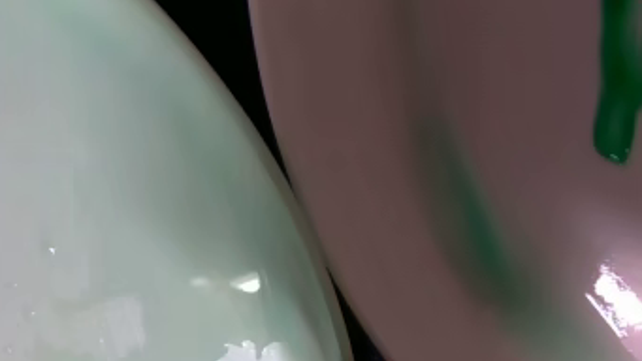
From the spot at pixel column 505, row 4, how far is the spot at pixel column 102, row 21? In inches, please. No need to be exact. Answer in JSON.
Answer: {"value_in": 2}
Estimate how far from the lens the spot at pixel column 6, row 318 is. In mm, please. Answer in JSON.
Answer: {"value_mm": 111}
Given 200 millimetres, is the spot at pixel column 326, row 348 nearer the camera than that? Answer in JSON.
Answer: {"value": true}
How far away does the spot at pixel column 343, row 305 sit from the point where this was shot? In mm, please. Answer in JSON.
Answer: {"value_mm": 87}
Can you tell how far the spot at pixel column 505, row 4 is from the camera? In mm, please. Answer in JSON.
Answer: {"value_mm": 78}
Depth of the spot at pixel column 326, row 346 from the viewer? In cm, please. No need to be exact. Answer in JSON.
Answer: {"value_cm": 9}
